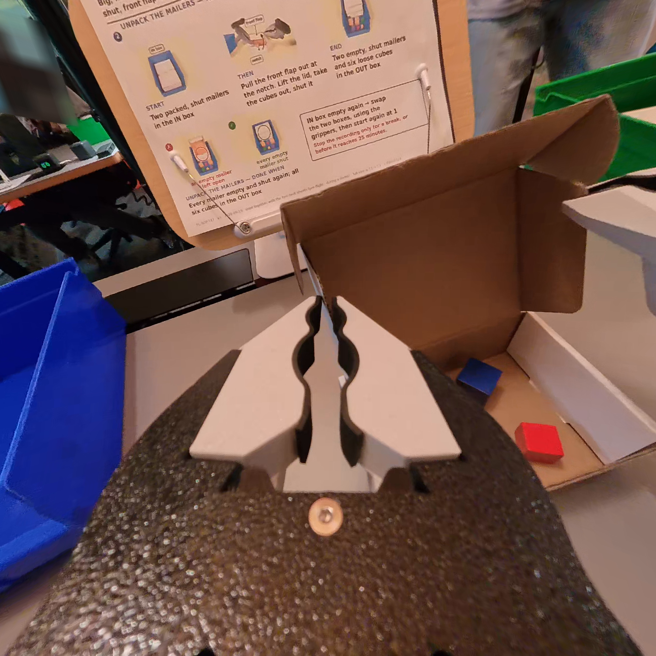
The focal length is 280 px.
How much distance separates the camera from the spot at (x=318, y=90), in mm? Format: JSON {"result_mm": 260}
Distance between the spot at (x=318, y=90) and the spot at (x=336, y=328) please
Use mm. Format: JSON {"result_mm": 260}
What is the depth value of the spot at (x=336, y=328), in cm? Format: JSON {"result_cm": 13.1}
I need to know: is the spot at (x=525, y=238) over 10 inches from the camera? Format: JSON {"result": false}
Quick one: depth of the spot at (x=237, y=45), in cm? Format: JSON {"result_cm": 24.3}
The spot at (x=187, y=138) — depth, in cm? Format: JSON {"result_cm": 26.2}
